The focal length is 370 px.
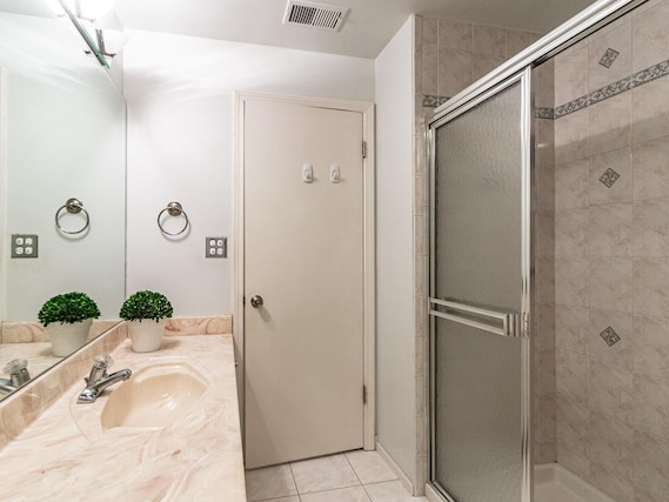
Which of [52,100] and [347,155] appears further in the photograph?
[347,155]

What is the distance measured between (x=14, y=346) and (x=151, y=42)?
1.68 meters

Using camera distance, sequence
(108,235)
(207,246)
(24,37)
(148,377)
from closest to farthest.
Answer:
(24,37)
(148,377)
(108,235)
(207,246)

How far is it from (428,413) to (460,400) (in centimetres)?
24

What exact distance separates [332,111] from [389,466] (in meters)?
2.05

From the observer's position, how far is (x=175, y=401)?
1371 millimetres

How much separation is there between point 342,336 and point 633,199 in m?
1.58

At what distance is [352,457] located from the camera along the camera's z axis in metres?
2.17

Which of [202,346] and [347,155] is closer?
[202,346]

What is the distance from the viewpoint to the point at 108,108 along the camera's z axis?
1706 millimetres

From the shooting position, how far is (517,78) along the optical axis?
1271 millimetres

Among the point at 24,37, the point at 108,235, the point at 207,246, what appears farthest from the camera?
the point at 207,246

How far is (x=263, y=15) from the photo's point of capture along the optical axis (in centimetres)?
183

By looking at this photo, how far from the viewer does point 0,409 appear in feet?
2.80

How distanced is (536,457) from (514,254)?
1.42 m

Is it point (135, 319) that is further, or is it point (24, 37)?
point (135, 319)

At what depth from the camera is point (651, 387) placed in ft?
5.25

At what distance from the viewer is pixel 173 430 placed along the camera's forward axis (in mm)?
914

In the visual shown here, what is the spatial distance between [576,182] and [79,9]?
7.76 ft

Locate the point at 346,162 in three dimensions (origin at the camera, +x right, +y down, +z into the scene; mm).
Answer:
(68, -526, 2206)

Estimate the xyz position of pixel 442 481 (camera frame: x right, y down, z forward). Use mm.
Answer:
(515, 1100, 1770)

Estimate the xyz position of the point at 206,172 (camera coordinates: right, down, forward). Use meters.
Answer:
(-0.71, -0.43, 2.03)

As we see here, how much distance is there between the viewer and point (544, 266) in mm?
2077
